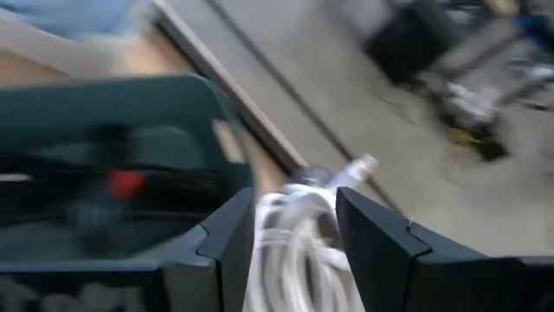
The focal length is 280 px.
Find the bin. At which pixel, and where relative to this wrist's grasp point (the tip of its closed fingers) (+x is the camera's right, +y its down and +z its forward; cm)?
(105,173), offset (-15.9, -0.3, 13.3)

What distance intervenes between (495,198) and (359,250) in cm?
323.0

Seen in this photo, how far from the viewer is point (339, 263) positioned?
0.301 meters

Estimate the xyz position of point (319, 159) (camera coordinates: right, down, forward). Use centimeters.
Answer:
(26.7, 2.8, 172.4)

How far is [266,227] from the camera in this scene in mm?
264

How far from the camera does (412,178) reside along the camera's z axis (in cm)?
208.0

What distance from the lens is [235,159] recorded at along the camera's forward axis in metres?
0.280

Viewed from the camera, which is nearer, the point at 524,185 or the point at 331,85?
the point at 331,85

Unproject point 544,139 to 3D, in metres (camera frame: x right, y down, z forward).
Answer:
(3.235, -0.185, 3.361)

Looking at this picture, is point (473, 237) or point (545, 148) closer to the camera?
point (473, 237)

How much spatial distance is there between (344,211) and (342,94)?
6.844 ft

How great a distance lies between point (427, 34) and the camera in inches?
83.56

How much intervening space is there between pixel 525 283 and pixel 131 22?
1.075ft

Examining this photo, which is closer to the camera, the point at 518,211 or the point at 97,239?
the point at 97,239

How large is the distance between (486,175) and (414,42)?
1512 mm

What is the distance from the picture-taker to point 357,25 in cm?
263.5

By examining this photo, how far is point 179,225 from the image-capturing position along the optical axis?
25.8cm

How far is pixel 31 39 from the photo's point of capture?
0.830ft
